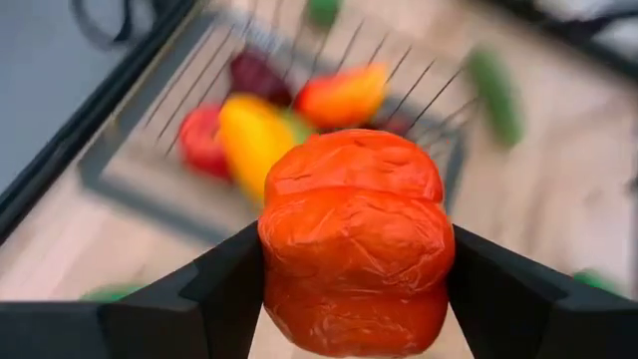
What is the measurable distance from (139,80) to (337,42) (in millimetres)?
268

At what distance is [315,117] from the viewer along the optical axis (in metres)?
0.363

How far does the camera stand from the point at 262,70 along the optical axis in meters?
0.355

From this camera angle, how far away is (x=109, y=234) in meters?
0.326

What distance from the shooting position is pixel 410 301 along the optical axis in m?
0.076

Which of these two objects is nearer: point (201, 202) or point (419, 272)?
point (419, 272)

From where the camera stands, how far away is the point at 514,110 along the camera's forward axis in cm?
45.9

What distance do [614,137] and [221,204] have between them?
0.636 meters

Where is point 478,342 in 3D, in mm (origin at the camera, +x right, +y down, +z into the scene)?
(40, 40, 81)

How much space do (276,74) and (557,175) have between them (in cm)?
43.9

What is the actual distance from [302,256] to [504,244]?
0.435 metres

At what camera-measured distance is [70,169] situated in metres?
0.335

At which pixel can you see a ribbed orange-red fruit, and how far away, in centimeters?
(355, 239), 7.1 centimeters

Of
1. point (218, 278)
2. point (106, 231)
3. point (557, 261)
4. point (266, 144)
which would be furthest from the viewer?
point (557, 261)

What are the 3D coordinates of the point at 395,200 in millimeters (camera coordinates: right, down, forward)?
(17, 4, 74)

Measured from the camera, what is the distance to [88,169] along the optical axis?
339mm

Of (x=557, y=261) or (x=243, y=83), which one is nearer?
(x=243, y=83)

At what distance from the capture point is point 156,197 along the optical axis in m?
0.347
